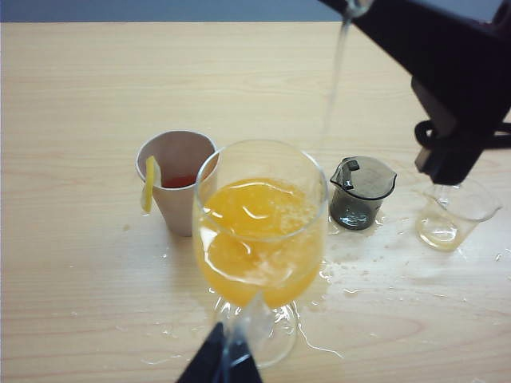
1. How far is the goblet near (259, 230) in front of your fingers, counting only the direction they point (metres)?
0.10 m
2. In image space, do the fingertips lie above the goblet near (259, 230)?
no
